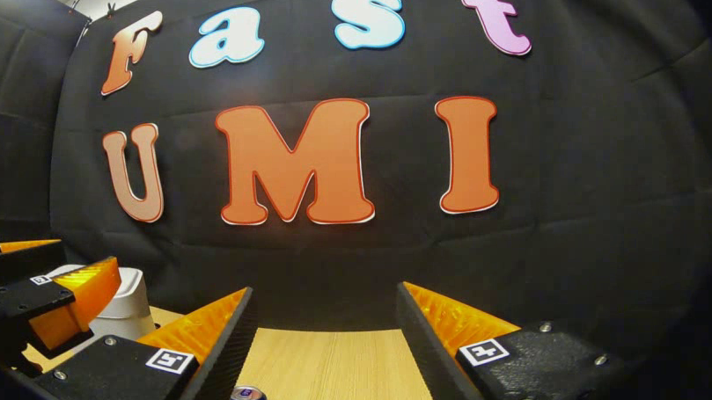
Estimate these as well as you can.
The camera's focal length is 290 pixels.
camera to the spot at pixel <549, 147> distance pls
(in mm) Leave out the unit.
571
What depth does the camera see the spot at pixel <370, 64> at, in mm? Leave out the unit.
562
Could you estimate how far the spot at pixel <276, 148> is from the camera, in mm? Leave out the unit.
584
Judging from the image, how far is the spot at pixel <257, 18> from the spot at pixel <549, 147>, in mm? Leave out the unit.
850
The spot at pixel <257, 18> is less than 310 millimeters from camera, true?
No
